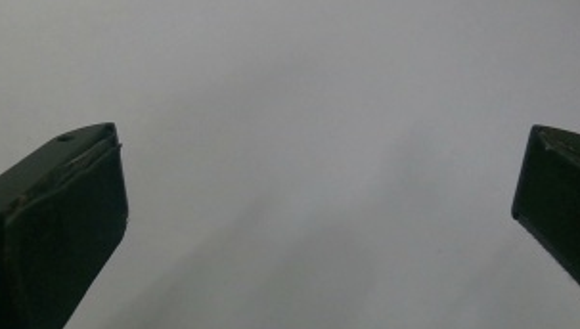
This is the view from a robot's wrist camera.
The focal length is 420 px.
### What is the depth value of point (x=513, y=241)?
13.7 centimetres

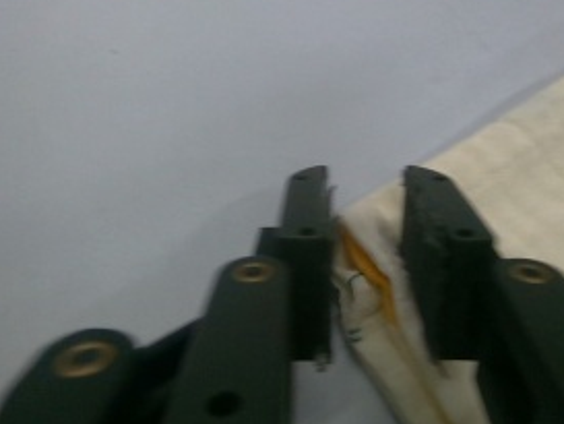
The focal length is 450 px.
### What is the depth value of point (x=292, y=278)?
7.9 centimetres

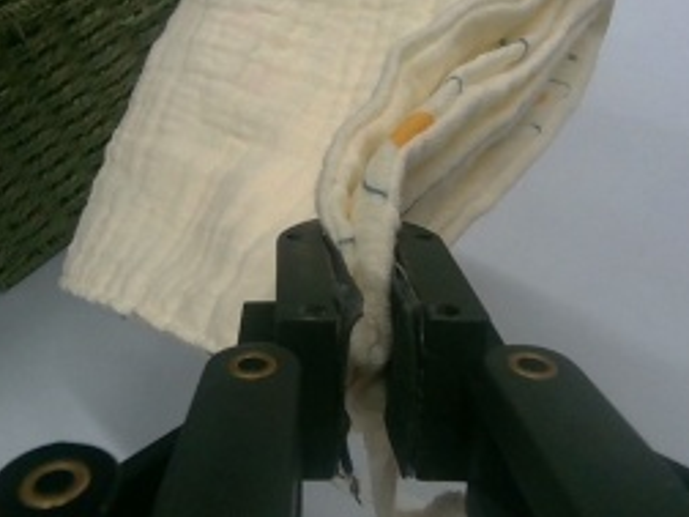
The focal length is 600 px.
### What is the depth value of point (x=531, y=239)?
26.2 centimetres

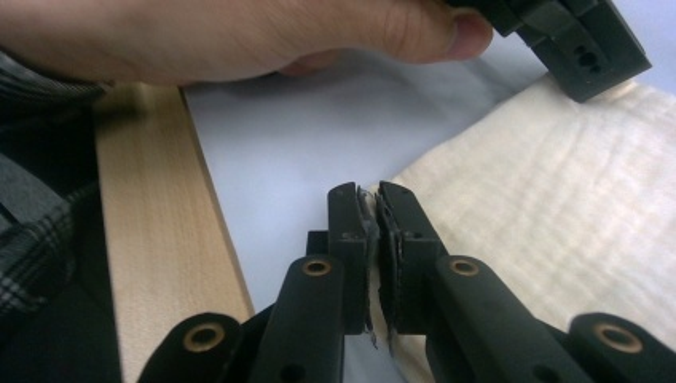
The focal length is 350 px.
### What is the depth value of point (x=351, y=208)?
8.8 centimetres

